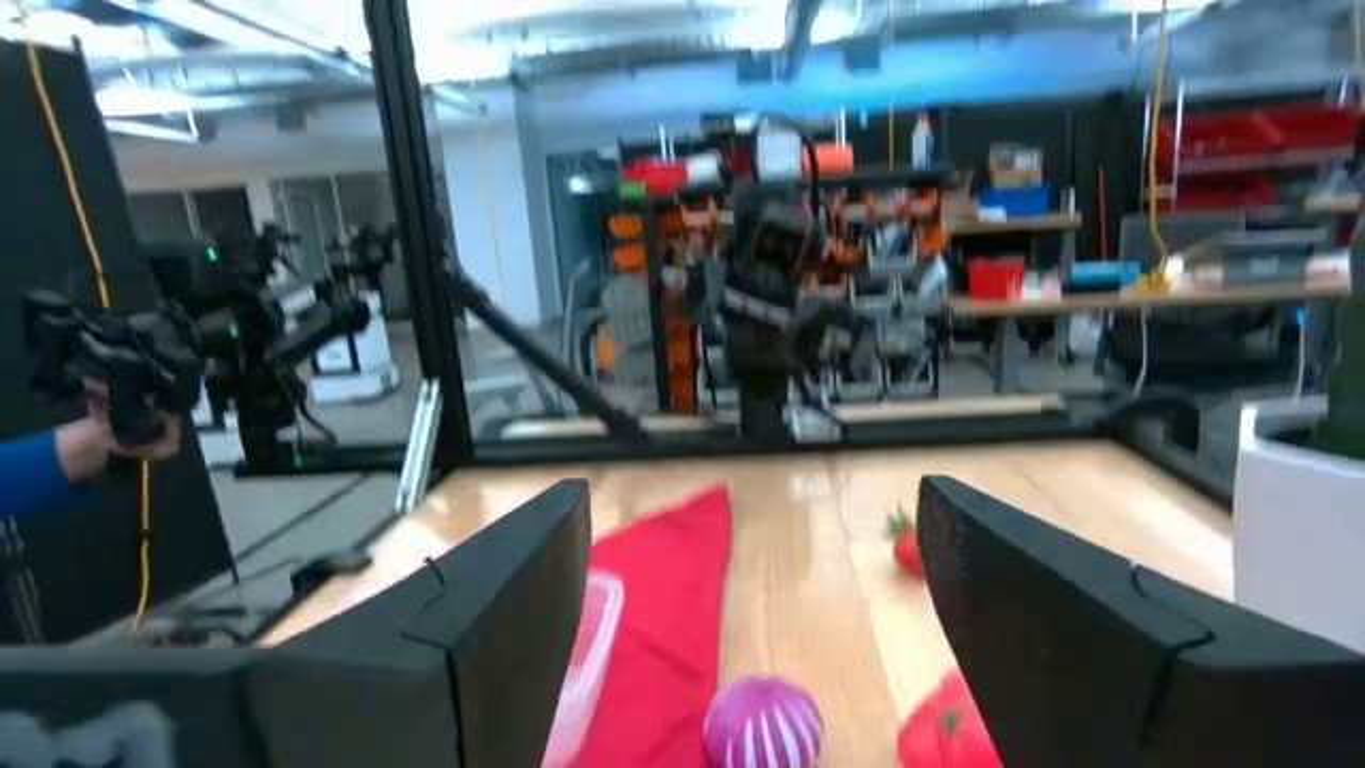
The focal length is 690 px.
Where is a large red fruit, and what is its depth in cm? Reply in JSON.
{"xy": [945, 732], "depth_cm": 29.4}
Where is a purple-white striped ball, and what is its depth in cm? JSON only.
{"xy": [764, 726], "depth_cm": 31.0}
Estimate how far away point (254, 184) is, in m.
4.176
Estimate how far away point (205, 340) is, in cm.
82.8
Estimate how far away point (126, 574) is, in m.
2.049
